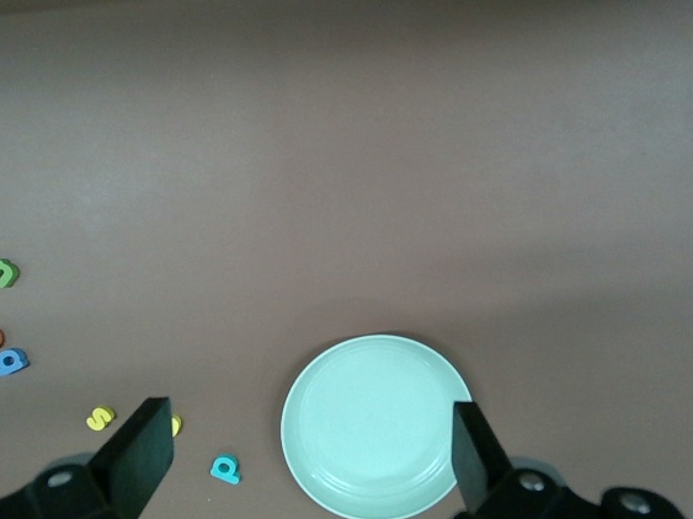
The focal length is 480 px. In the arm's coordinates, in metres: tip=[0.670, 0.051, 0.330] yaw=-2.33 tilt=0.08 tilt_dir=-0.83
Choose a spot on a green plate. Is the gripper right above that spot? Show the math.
Green plate: at (367, 407)
Spot straight below the gripper: (332, 284)
Error right in the image ≈ 0.035 m
Error up in the image ≈ -0.132 m
Image right, in the arm's axes = (cos(yaw), sin(yaw)) = (cos(-2.33), sin(-2.33)) = (-0.688, -0.725)
Image up, in the arm's axes = (-sin(yaw), cos(yaw)) = (0.725, -0.688)
Move = error right * image right + error up * image up = 0.035 * (-0.688, -0.725) + (-0.132) * (0.725, -0.688) = (-0.120, 0.065) m
New position = tip + move = (0.670, 0.051) + (-0.120, 0.065) = (0.550, 0.116) m
Length of the move = sqrt((-0.120)^2 + 0.065^2) = 0.136 m
Lined up (within 0.02 m)? 0.136 >= 0.02, so no
